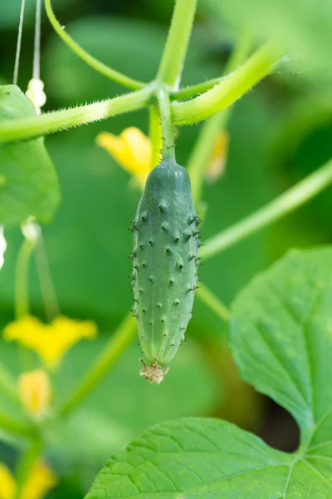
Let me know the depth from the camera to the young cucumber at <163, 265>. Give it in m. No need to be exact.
0.38 meters
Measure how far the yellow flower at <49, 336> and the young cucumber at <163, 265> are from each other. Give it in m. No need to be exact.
0.24 meters
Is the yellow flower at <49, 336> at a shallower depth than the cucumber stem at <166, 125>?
no
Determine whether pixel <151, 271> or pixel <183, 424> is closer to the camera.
pixel <151, 271>
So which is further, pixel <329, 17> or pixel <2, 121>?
pixel <2, 121>
